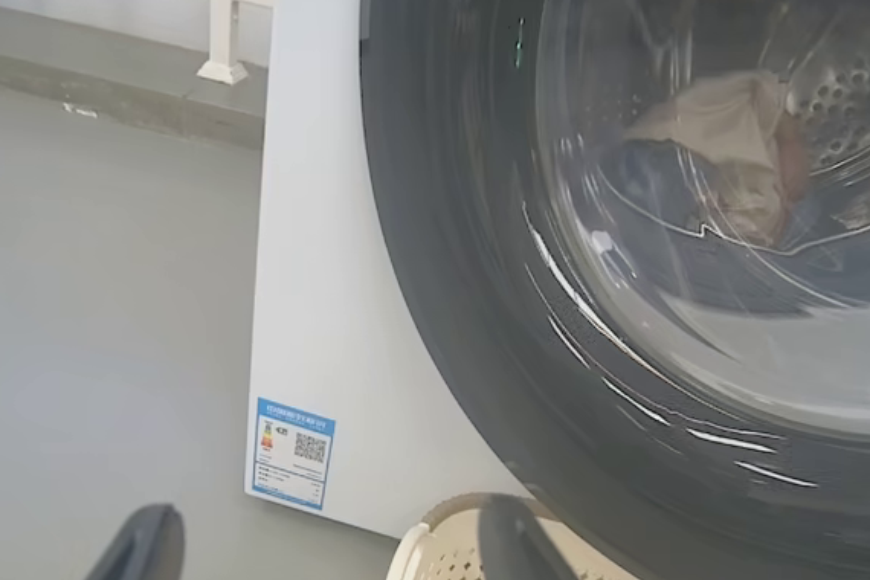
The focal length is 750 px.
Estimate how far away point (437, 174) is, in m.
0.41
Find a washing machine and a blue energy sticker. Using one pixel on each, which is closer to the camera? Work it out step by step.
Washing machine: pixel (797, 217), depth ≈ 47.9 cm
Blue energy sticker: pixel (295, 434), depth ≈ 59.3 cm
Compare the depths: 47.9 < 59.3
Answer: washing machine
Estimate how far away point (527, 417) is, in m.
0.45
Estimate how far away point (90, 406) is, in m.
0.73
